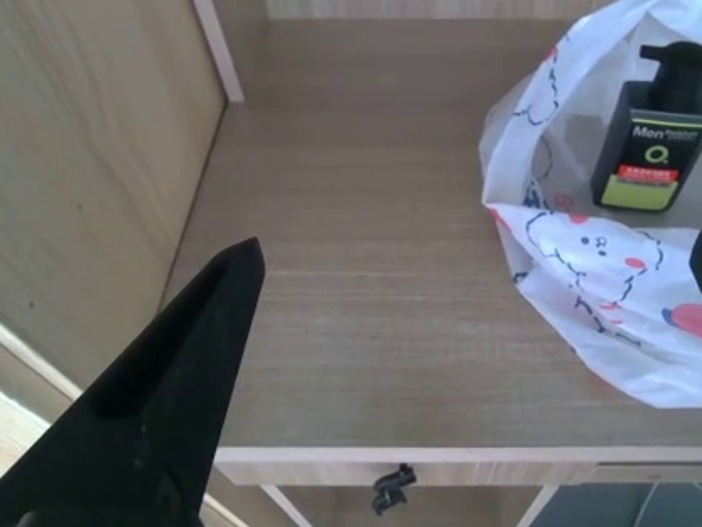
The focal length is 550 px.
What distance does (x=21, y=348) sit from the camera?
0.291 metres

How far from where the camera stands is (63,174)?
1.037 feet

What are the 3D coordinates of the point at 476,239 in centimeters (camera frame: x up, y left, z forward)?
(1.9, -9.8, 42.5)

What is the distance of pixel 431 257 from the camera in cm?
41.9

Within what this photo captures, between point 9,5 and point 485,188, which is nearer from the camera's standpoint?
point 9,5

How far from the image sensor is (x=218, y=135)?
20.40 inches

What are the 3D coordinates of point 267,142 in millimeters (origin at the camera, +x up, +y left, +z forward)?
(106, 71, 508)

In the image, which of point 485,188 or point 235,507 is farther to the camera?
point 235,507

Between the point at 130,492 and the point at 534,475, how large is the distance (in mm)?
418

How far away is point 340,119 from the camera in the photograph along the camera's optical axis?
0.519 metres

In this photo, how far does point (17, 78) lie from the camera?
0.282 meters

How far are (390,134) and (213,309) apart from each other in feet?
1.379

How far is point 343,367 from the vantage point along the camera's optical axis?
37.4cm

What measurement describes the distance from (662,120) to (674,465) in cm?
25.2

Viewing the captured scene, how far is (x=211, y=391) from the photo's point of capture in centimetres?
10.3

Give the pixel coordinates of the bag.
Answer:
(689, 287)

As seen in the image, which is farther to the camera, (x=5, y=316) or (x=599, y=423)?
(x=599, y=423)

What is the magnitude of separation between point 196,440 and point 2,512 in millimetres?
30
